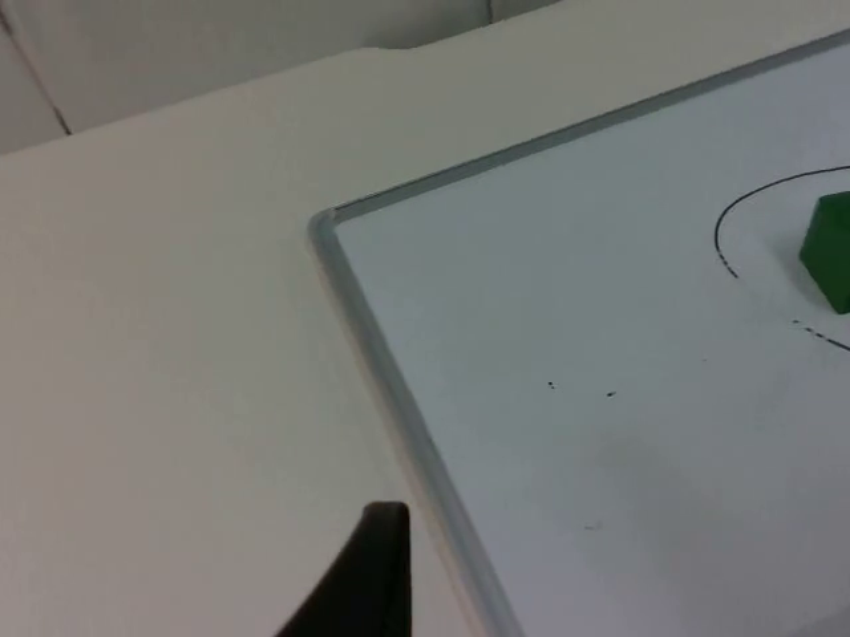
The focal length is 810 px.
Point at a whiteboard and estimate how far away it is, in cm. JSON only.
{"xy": [603, 341], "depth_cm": 48.0}
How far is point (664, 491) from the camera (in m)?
0.413
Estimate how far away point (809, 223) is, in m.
0.482
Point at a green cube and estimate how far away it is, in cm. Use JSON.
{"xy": [825, 255], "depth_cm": 47.1}
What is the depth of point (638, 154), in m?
0.587
